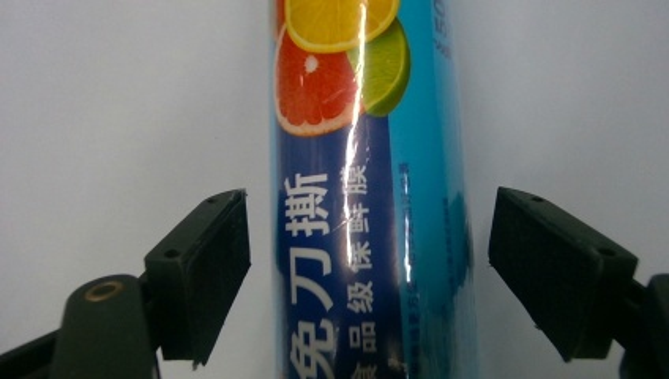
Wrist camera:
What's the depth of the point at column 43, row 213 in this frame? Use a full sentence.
The camera's distance to the point at column 43, row 213 comes out to 173mm.
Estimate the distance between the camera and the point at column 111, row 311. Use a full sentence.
Along the camera's viewing axis, the point at column 111, row 311 is 59mm out.
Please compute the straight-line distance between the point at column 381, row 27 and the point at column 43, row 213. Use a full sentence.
distance from the point at column 381, row 27 to the point at column 43, row 213 is roughly 193mm
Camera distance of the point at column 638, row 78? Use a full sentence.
The camera sees the point at column 638, row 78 at a depth of 115mm.
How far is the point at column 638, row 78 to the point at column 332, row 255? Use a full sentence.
A straight line from the point at column 638, row 78 to the point at column 332, row 255 would be 125mm long.
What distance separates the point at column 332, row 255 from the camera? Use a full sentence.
The camera is separated from the point at column 332, row 255 by 66mm.
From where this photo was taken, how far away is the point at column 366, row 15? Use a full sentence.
The distance between the lens and the point at column 366, row 15 is 70mm.
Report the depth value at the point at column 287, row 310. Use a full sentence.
The camera sees the point at column 287, row 310 at a depth of 71mm.
